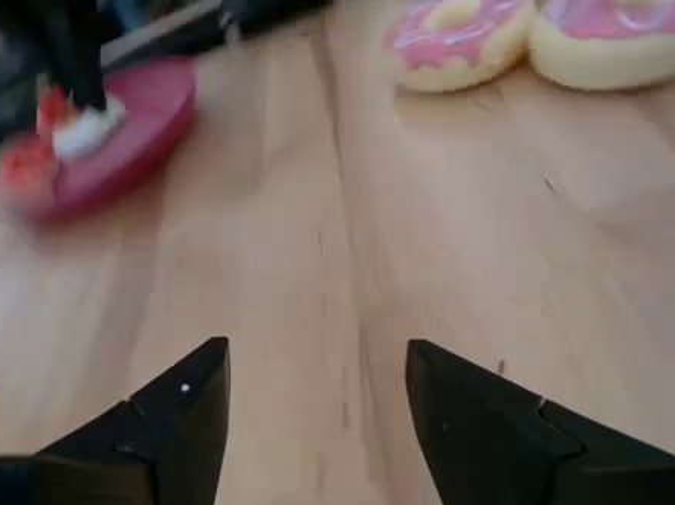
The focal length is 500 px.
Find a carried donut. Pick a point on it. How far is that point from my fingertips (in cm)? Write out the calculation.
Where the fingertips would meet: at (321, 366), depth ≈ 11.0 cm
Carried donut: at (457, 40), depth ≈ 25.9 cm
Ahead = object depth − fingertip depth = 25.9 − 11.0 = 14.9 cm
Right of the fingertips ≈ 8.5 cm
Down from the fingertips ≈ -14.5 cm
Distance = √(ahead² + right² + down²) = √(14.9² + 8.5² + (-14.5)²) = 22.5 cm
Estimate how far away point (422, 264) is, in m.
0.20
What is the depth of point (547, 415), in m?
0.07
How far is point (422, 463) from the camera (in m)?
0.15
